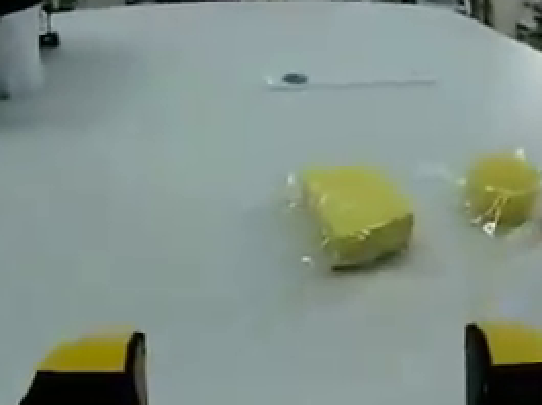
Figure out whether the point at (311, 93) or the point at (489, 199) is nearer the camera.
The nearer one is the point at (489, 199).
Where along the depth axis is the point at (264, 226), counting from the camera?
It's about 14.9 inches away.
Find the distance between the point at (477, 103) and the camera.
It's about 23.7 inches away.
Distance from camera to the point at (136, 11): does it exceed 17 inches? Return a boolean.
True
